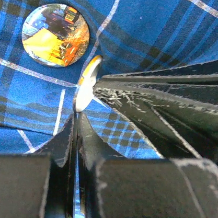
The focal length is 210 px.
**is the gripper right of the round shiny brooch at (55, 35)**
Yes

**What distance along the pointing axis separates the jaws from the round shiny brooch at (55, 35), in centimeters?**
3.2 centimeters

